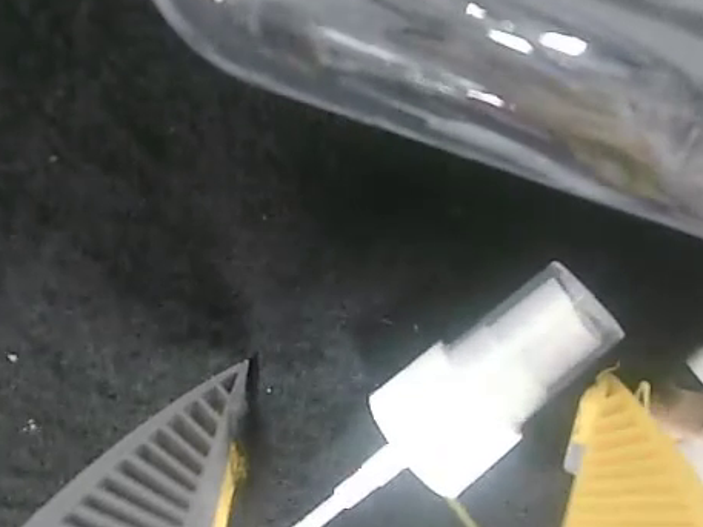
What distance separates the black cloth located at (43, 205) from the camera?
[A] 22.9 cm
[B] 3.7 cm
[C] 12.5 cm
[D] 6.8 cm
[C] 12.5 cm

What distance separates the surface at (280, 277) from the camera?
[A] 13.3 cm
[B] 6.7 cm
[A] 13.3 cm

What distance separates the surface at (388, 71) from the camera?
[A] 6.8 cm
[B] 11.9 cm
[B] 11.9 cm

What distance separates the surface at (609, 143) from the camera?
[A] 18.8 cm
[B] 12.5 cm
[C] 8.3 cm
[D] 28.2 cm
[B] 12.5 cm

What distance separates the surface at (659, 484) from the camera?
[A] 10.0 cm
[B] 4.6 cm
[A] 10.0 cm

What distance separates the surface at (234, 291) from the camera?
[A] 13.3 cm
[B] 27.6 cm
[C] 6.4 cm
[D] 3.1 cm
[A] 13.3 cm

